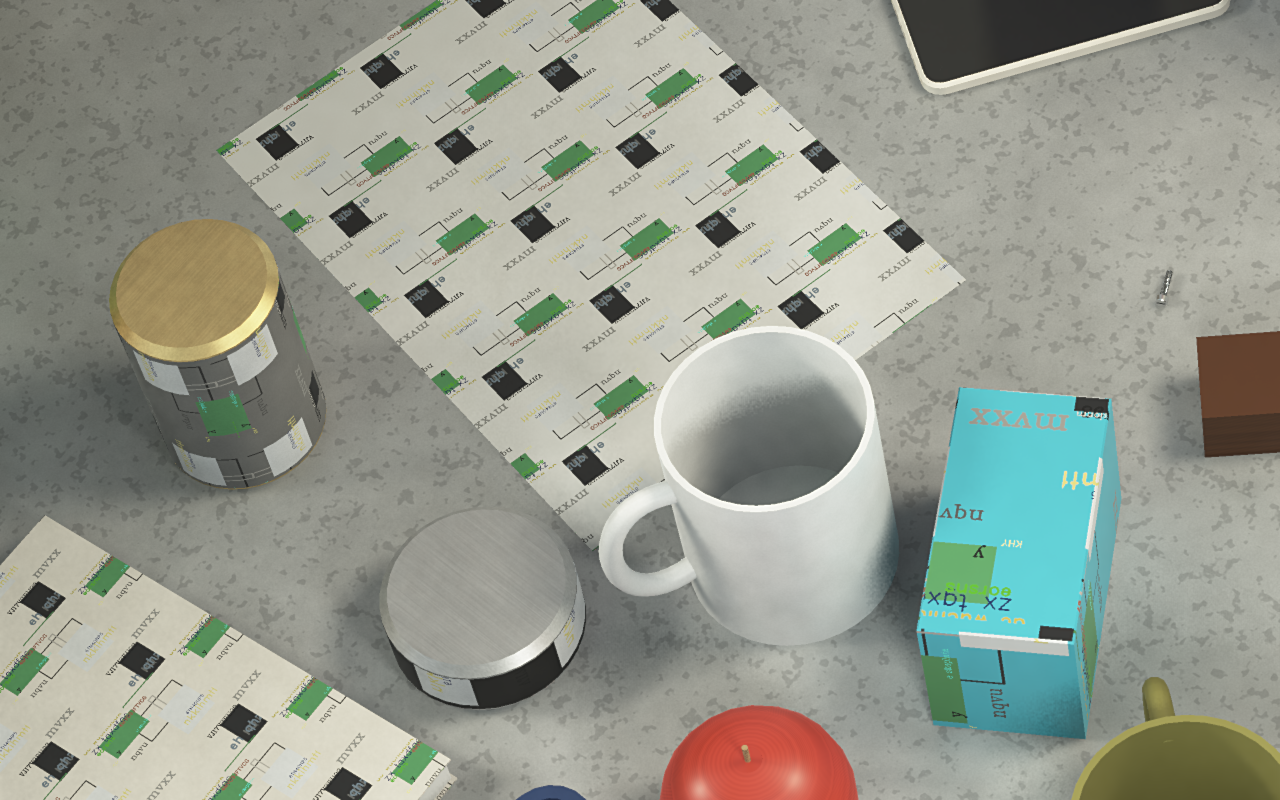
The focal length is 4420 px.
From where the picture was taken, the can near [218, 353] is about 1.87m away.
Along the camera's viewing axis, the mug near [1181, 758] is 1.75m out.
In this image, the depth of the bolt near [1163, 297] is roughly 1.94m.
